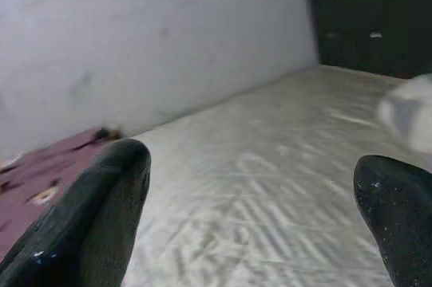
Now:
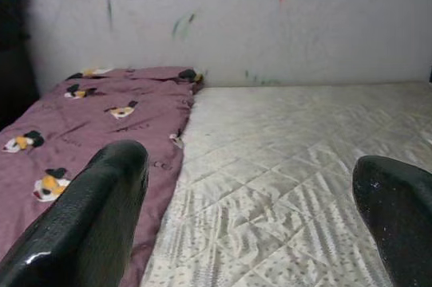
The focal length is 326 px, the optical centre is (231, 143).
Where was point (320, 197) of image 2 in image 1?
[259, 202]
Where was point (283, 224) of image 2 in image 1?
[235, 241]
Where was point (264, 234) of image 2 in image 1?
[220, 259]
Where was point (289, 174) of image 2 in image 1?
[225, 192]
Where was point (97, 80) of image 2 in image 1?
[7, 173]
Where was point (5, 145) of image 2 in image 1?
out of view
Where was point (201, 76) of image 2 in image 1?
[116, 131]
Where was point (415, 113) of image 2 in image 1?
[317, 95]
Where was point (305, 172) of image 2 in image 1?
[239, 184]
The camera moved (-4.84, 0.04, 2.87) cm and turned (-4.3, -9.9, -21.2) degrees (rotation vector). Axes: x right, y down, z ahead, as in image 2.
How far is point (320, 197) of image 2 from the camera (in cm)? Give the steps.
In image 1: (259, 202)
Lens distortion: small
Without the rotation = (259, 202) rotated by (4.3, 9.9, 21.2) degrees = (296, 195)
Shift in x = 296 − 320 = -24 px
Pixels from centre = 296 − 231 = 65 px
Depth = (focal length × move right − pixels from centre × move ahead) ÷ shift = (326 × (-4.84) − 65 × 2.87) ÷ (-24) = (-1577.84 − 186.55) ÷ (-24) = -1764.39 ÷ (-24) = 73.5 cm
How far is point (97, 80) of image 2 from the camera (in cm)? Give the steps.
In image 1: (7, 173)
Lens distortion: small
Without the rotation = (7, 173) rotated by (4.3, 9.9, 21.2) degrees = (88, 81)
Shift in x = 88 − 97 = -9 px, too small to triangulate
Estimated depth ≈ 129.1 cm
